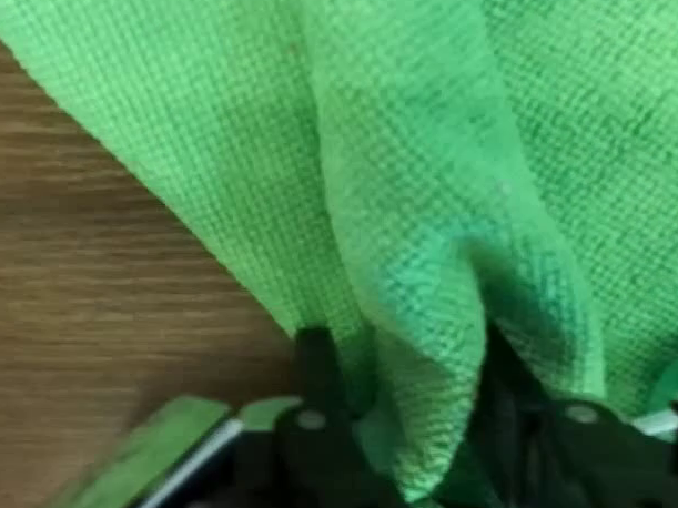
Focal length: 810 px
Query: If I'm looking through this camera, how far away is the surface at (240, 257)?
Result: 17.0 centimeters.
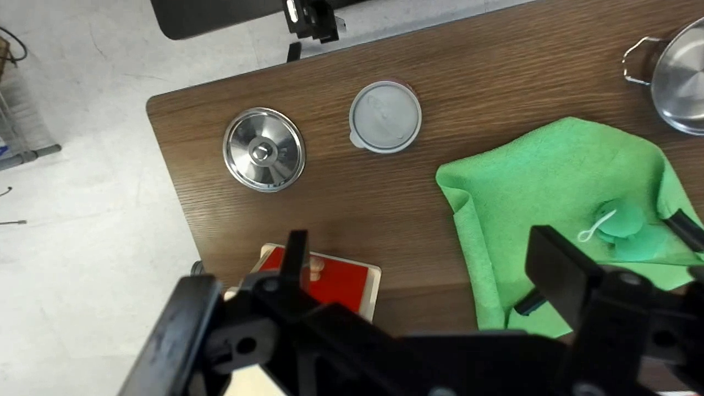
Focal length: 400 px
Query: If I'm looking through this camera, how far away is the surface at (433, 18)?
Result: 100.8 centimeters.
